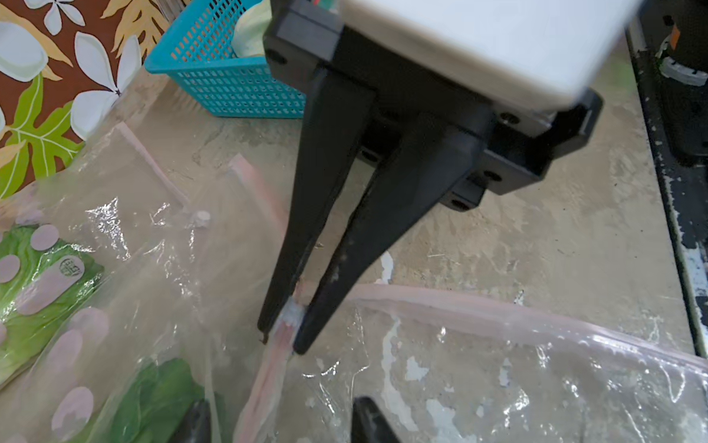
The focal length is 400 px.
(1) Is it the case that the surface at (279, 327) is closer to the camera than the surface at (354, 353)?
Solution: yes
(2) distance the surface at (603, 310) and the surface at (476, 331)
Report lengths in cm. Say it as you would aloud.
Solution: eight centimetres
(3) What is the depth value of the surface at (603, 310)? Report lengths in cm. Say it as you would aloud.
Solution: thirty centimetres
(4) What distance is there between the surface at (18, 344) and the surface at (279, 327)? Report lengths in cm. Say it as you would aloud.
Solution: thirty-six centimetres
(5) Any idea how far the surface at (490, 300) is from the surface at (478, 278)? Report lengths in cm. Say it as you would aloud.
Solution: two centimetres
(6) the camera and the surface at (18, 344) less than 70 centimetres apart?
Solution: yes
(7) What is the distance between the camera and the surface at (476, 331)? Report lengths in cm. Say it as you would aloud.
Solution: thirty centimetres
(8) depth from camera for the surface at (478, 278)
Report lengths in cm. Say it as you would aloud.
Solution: thirty-three centimetres
